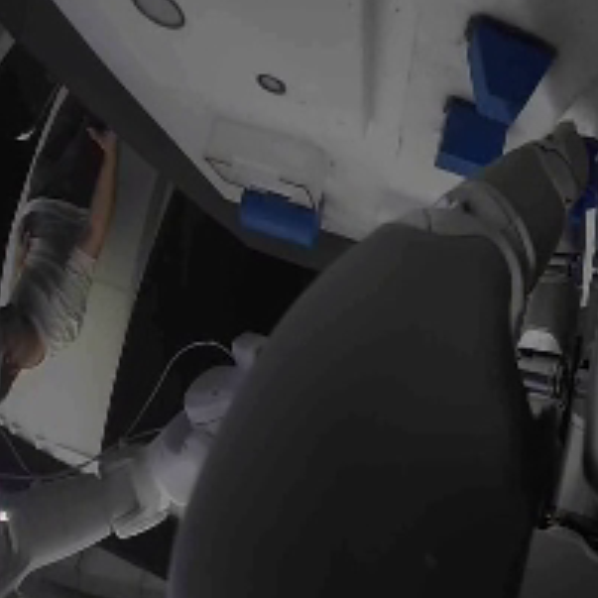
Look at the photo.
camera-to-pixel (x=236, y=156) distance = 0.232 m.
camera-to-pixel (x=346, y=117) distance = 0.169 m.
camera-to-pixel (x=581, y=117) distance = 0.109 m.
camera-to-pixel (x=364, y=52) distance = 0.124 m.
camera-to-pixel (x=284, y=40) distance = 0.133 m.
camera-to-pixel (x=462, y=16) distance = 0.089 m.
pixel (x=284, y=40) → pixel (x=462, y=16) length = 0.065 m.
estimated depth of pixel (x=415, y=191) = 0.234 m.
